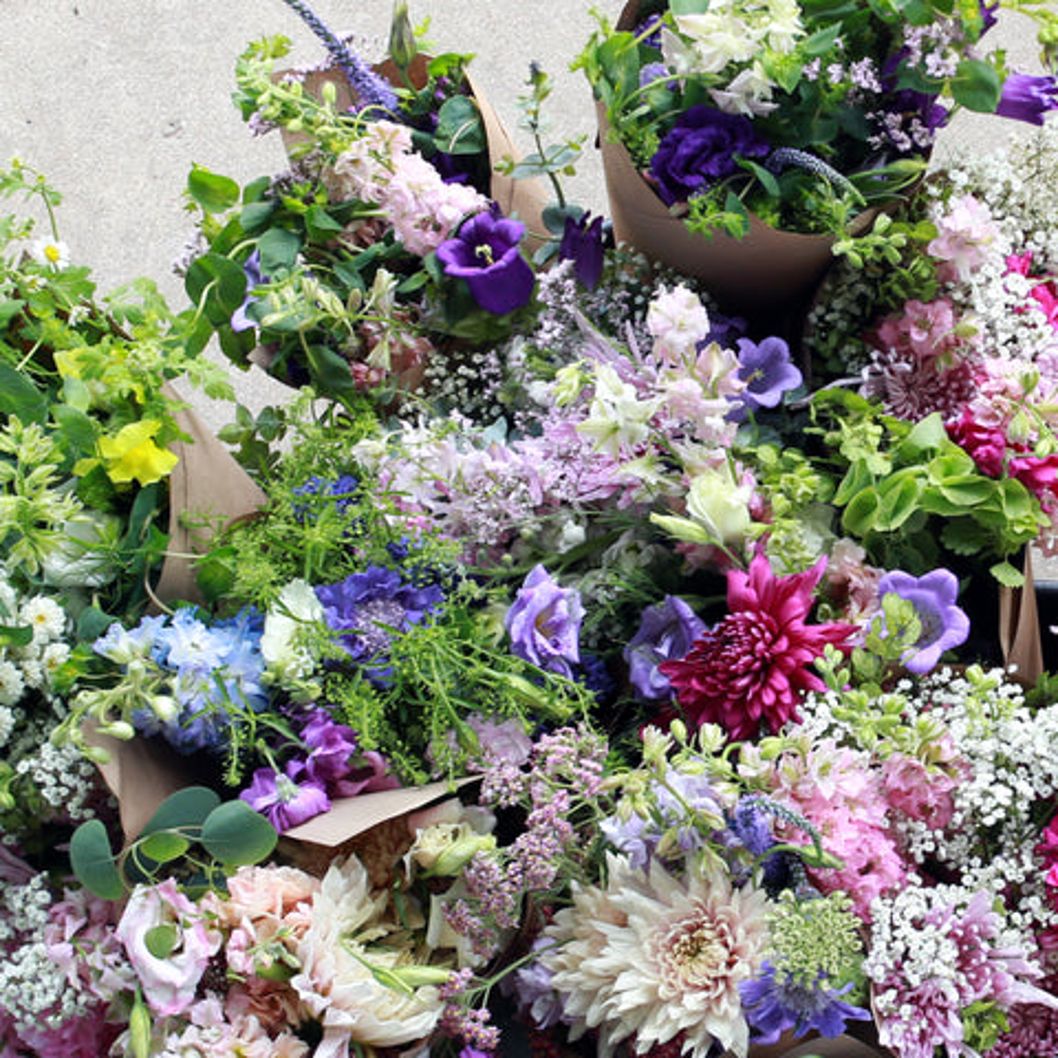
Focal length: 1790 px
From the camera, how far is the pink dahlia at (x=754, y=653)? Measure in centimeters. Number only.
98.3
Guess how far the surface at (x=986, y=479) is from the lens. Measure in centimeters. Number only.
103.0
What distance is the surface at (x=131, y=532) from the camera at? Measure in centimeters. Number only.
105.4
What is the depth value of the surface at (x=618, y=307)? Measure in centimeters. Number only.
114.7
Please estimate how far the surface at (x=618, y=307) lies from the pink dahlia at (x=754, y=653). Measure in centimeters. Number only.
27.6
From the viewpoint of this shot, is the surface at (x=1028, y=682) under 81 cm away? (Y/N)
N
